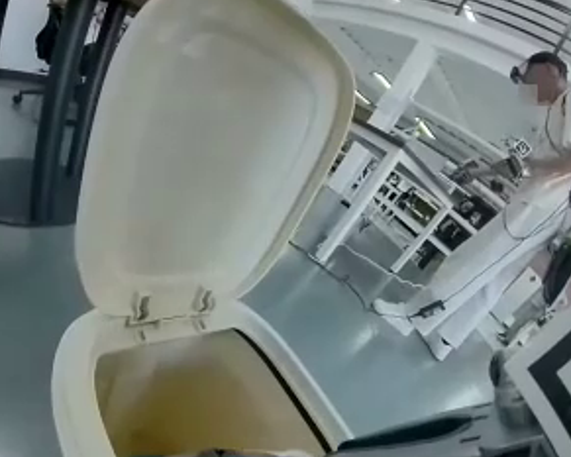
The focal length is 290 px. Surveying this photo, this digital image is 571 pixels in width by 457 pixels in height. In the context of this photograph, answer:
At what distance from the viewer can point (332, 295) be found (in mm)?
1463

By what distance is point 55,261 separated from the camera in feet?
2.21

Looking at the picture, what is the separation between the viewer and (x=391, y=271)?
2435 mm

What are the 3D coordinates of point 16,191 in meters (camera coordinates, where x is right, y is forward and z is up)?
(-0.926, 0.812, 0.197)

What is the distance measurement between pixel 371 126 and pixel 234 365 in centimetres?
151.8

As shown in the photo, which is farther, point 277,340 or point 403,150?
point 403,150

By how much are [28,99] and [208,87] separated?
8.206ft

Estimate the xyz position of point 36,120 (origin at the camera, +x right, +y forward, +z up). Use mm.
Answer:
(-1432, 1434, 762)

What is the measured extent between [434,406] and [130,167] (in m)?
1.51

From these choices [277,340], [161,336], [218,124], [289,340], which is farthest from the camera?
[289,340]

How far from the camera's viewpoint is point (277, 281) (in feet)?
4.18

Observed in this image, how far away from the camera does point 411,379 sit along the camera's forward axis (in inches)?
48.66

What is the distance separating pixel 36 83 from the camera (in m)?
2.07

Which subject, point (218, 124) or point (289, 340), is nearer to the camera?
point (218, 124)

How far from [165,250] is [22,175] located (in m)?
1.19

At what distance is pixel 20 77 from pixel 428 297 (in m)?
3.65

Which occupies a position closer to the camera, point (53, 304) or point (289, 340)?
point (53, 304)

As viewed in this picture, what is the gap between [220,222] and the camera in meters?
0.23

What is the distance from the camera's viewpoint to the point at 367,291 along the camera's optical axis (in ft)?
5.85

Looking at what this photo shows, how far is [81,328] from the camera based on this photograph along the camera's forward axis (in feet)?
0.56

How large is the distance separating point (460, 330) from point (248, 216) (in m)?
1.73

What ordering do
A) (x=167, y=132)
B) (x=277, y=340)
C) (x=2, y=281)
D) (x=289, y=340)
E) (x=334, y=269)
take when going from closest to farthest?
(x=167, y=132) < (x=277, y=340) < (x=2, y=281) < (x=289, y=340) < (x=334, y=269)

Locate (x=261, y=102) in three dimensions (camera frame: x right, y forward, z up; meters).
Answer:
(-0.013, 0.202, 0.085)
